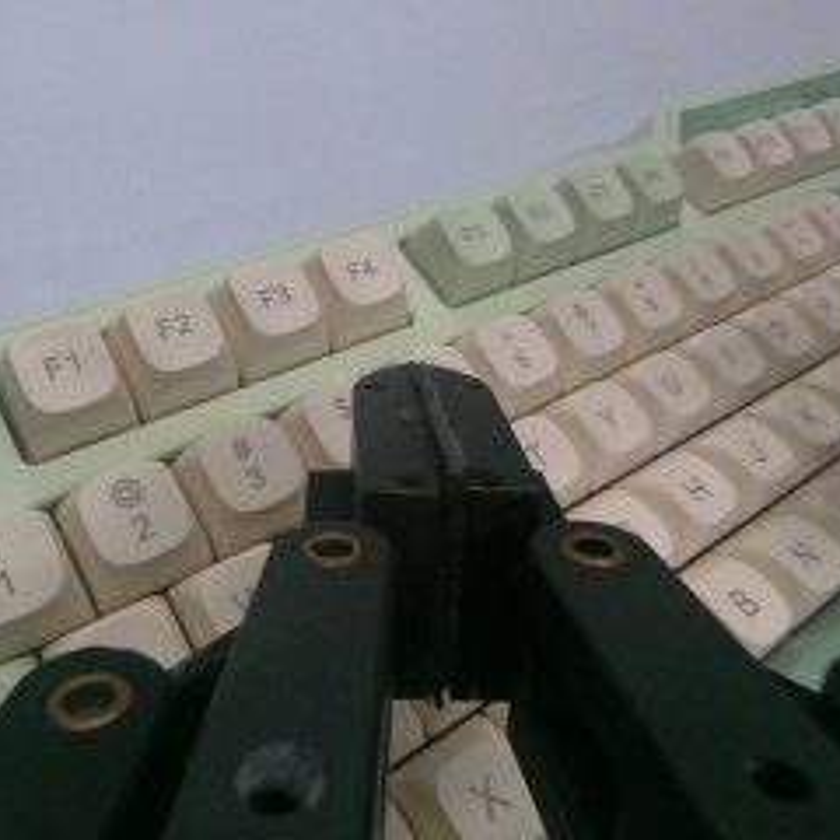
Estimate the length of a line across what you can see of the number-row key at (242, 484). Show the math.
Actual size ≈ 1.6 cm
Opposite edges: (197, 507), (294, 459)
Apparent size = √((294 − 197)² + (507 − 459)²) = 108 px
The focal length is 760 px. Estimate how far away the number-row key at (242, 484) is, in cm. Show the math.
Distance from the camera = focal length × actual size / apparent size = 760 × 1.6 / 108 = 11.3 cm
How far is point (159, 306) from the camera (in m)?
0.126
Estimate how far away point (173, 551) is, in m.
0.107
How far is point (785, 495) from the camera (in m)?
0.147
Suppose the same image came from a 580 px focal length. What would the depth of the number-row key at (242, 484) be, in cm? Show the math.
Distance from the camera = focal length × actual size / apparent size = 580 × 1.6 / 108 = 8.6 cm
